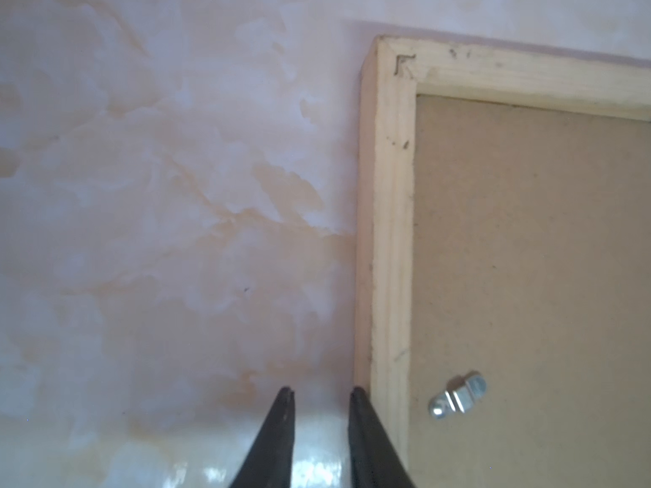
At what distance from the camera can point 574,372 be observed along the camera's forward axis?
115mm

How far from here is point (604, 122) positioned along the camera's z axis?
118 mm

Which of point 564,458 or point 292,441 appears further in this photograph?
point 564,458

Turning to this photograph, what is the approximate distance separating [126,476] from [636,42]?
0.272 meters

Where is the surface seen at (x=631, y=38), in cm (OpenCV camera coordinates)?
(14.1, -8.9, 13.2)

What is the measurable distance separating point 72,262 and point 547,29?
0.691ft

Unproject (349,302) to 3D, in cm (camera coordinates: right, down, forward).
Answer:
(0.9, 2.1, 11.2)

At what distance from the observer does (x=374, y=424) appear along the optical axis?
3.00 inches

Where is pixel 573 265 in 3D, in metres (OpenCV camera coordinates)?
(0.099, 0.008, 0.115)

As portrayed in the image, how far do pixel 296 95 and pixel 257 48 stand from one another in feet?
0.071

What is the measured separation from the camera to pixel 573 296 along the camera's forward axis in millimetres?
115

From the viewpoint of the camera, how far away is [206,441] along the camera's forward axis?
0.103 meters

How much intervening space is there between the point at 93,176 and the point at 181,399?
0.264 feet

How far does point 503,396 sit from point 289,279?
92 millimetres

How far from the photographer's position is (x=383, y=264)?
0.311 feet

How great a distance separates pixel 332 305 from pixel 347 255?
0.019 m

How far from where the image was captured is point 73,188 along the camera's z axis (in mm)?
97

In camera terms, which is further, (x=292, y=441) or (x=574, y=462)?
(x=574, y=462)

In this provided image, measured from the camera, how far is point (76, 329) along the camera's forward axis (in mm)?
97

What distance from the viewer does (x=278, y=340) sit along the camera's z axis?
0.352ft
